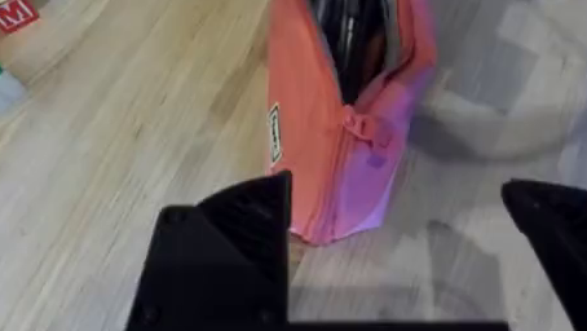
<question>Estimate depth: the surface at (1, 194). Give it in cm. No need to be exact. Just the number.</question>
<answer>33</answer>
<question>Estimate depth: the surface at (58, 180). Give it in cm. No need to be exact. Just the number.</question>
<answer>33</answer>
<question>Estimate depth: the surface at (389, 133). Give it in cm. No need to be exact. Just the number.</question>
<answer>26</answer>
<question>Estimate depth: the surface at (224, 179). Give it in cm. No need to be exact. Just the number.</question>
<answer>33</answer>
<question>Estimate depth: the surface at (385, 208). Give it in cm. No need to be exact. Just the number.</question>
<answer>32</answer>
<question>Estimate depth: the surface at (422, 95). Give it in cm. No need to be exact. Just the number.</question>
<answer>35</answer>
